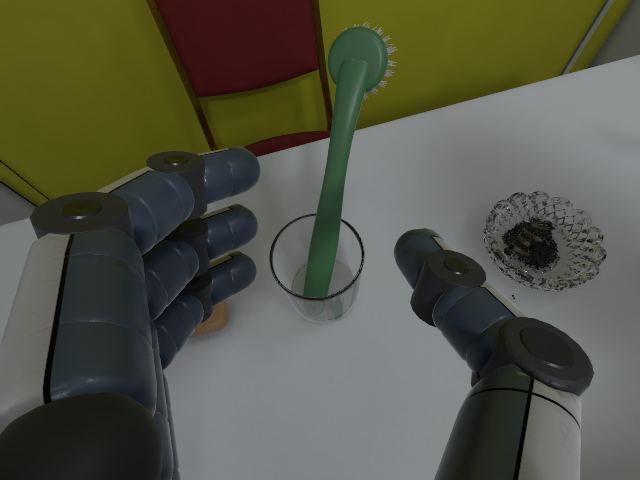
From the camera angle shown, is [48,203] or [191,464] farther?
[191,464]

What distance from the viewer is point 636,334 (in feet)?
1.049

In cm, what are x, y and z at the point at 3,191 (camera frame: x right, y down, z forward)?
(-108.3, -16.6, 116.9)

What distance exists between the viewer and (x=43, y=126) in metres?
1.032

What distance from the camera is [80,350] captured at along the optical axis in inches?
1.75

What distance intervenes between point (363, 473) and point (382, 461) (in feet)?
0.061

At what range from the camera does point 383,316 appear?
34.7 centimetres

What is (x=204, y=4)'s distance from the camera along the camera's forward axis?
72.5 cm

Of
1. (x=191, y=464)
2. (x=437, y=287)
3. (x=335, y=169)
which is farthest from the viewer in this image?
(x=191, y=464)

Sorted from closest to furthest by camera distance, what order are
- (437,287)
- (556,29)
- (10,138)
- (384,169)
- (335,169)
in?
(437,287) < (335,169) < (384,169) < (10,138) < (556,29)

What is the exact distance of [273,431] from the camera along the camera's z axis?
30.7cm

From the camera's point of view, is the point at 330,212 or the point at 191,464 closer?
the point at 330,212

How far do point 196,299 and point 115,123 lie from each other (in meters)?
1.195

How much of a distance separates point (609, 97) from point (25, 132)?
1412 mm

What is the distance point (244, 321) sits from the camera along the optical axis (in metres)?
0.356

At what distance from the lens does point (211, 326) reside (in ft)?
1.061

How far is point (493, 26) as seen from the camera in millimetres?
1091

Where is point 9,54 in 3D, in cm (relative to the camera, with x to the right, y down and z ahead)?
(-77.2, -46.1, 85.0)

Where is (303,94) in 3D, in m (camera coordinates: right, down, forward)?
(-0.055, -0.488, 1.146)

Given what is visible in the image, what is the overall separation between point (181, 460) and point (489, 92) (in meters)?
1.507

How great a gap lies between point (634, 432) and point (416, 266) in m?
0.320

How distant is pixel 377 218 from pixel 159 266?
1.073 ft

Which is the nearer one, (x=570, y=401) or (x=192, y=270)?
(x=570, y=401)
